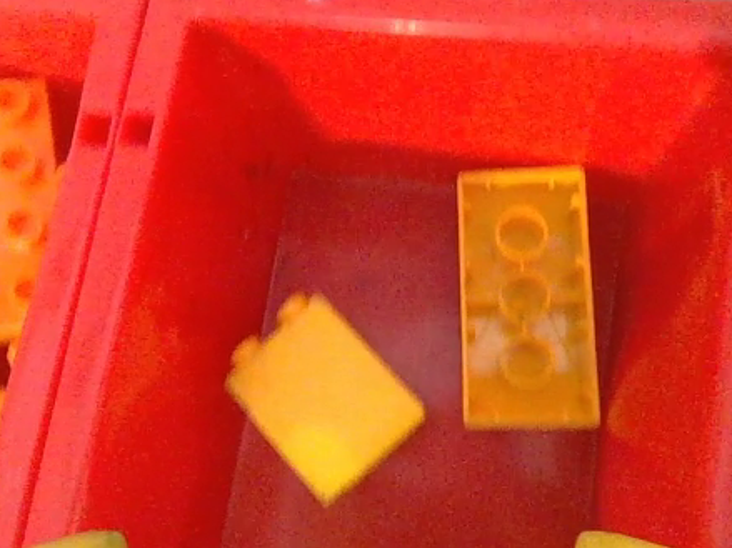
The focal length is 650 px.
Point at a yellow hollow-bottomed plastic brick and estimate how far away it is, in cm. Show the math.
Pixel: (526, 242)
Opposite edges: (521, 170), (532, 427)
Apparent size = √((532 - 521)² + (427 - 170)²) = 257 px
Physical size ≈ 6.4 cm
Depth = focal length × physical size / apparent size = 650 × 6.4 / 257 = 16.2 cm
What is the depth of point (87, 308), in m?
0.12
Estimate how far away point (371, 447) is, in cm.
15.0
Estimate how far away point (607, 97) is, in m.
0.13
